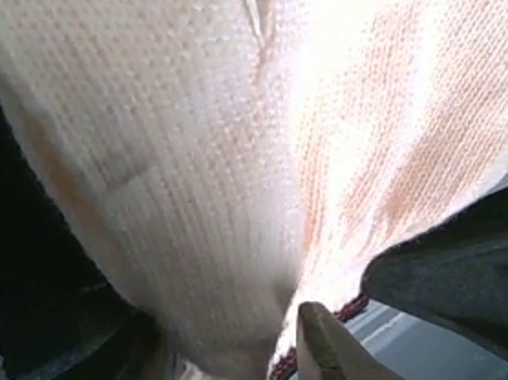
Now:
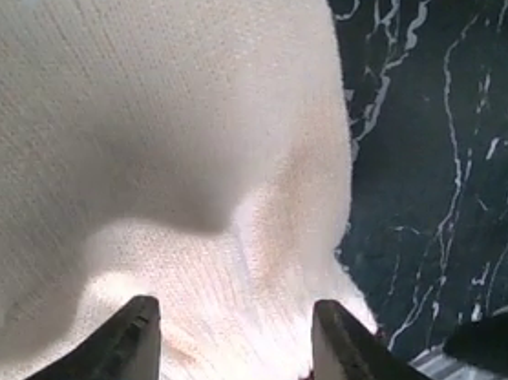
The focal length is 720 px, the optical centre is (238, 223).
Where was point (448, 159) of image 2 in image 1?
out of view
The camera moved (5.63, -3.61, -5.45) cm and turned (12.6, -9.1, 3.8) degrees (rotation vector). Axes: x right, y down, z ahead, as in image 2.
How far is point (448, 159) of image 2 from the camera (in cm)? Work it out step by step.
Same point in image 1: out of view, so can't triangulate
Estimated depth ≈ 24.7 cm
